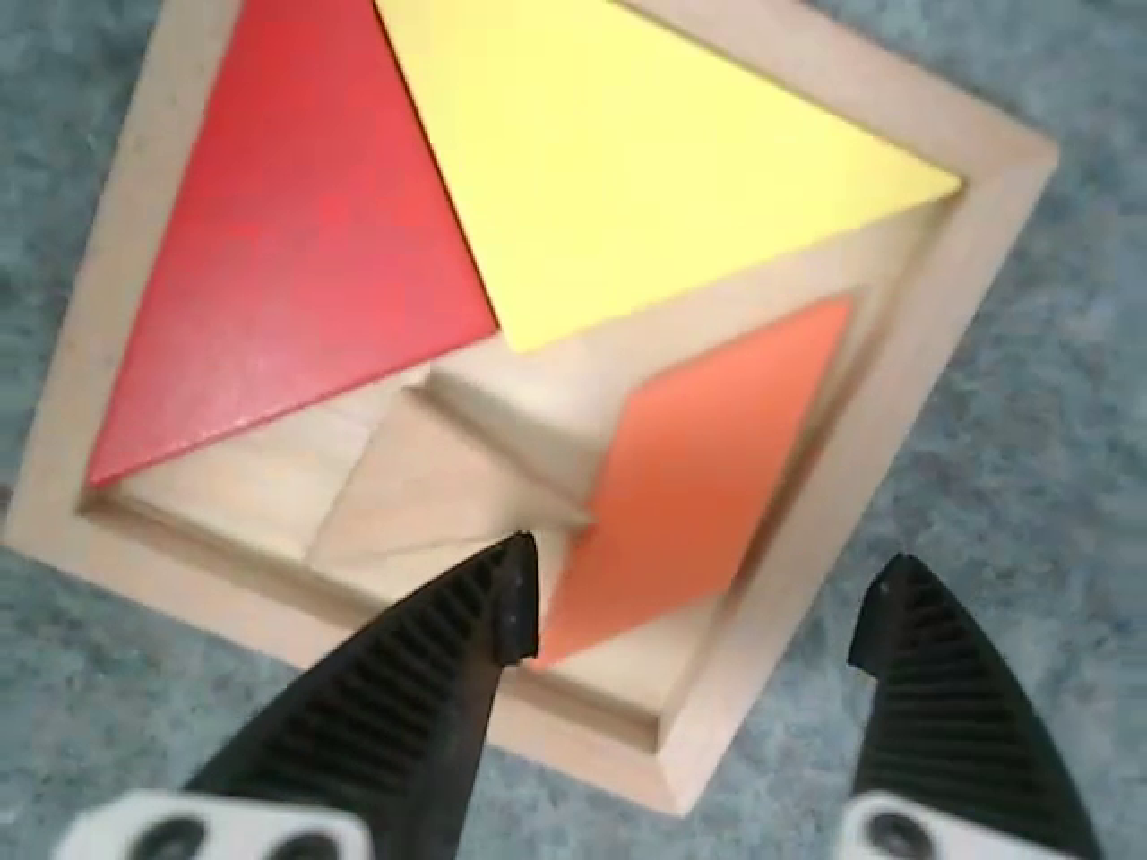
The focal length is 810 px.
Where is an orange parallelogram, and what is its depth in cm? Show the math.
Pixel: (708, 448)
Opposite edges: (609, 448), (764, 513)
Apparent span = √((764 - 609)² + (513 - 448)²) = 168 px
Physical span ≈ 2.8 cm
Depth = focal length × physical span / apparent span = 810 × 2.8 / 168 = 13.5 cm
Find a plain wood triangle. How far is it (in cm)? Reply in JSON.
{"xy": [431, 491], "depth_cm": 13.2}
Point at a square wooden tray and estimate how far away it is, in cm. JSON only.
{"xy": [1002, 197], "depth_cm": 12.0}
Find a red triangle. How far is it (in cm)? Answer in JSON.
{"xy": [307, 267], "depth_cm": 12.4}
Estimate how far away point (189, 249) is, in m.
0.124
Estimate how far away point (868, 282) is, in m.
0.126
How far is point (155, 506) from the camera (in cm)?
13.6
